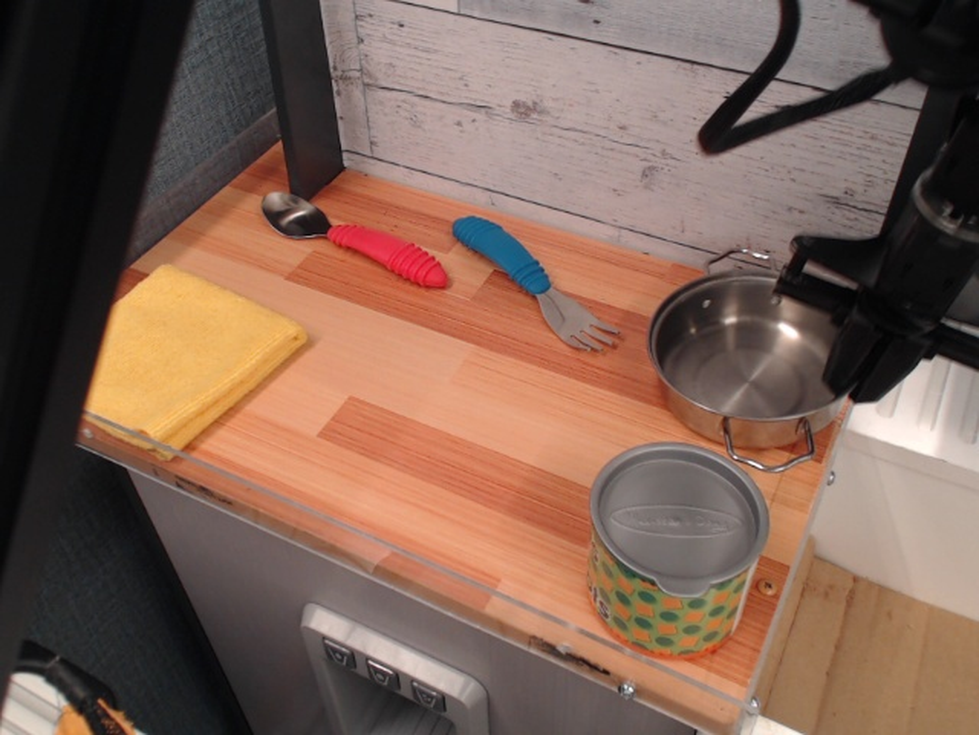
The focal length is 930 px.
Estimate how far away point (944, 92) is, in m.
0.257
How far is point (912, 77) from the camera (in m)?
0.263
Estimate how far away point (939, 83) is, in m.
0.257
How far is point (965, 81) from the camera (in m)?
0.252
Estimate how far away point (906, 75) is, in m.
0.264
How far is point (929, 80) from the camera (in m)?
0.260
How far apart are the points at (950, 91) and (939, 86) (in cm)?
0.3
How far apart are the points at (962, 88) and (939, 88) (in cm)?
0.6
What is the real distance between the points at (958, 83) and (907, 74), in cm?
1.5
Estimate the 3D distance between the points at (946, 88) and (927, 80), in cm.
0.6
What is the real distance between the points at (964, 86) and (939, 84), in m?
0.007
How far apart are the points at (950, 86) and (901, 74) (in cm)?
1.5
